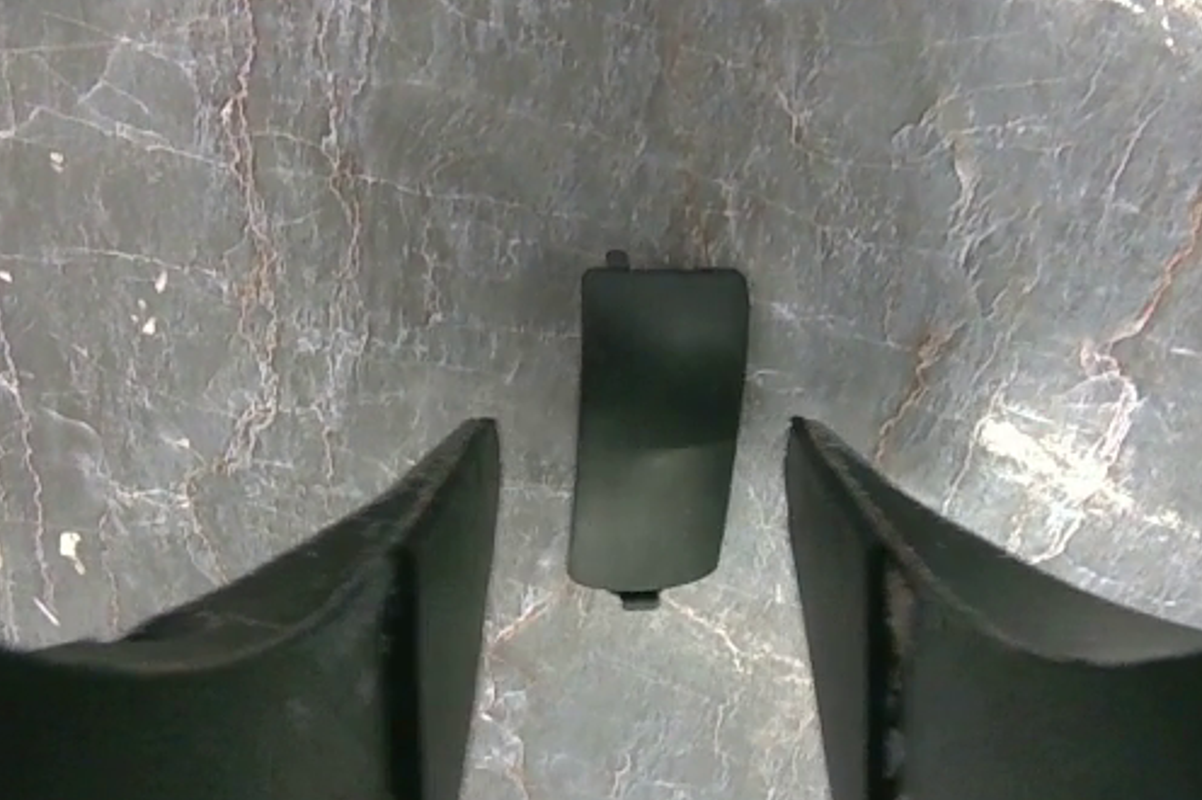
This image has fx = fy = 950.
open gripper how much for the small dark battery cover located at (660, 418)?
To fit around the small dark battery cover located at (660, 418), the fingers should spread 2.6 centimetres.
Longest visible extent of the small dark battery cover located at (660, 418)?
Along its longest axis, the small dark battery cover located at (660, 418) measures 5.7 centimetres.
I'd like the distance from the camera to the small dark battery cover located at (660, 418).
The small dark battery cover located at (660, 418) has a depth from the camera of 15.2 centimetres.
